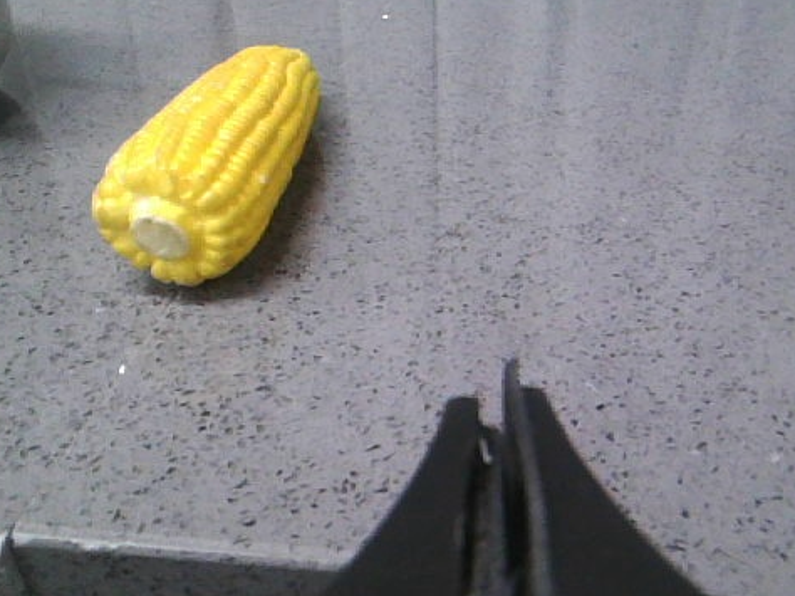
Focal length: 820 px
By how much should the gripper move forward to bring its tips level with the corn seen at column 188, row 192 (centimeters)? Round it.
Estimated 14 centimeters.
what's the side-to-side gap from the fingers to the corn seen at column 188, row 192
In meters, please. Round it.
Roughly 0.09 meters left for the corn seen at column 188, row 192.
